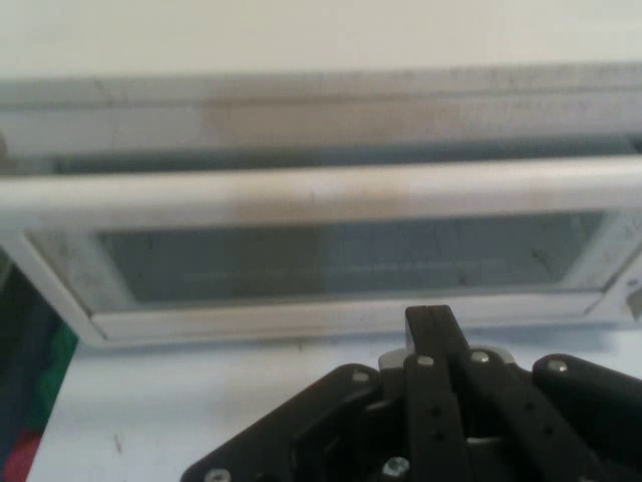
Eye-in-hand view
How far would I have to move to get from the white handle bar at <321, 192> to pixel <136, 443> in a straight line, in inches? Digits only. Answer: 12.6
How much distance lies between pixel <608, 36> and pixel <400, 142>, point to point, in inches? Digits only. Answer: 4.1
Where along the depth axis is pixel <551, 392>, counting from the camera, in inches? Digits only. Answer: 5.3
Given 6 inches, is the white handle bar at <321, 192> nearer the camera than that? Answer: No.
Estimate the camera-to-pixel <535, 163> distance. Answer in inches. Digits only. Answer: 10.4
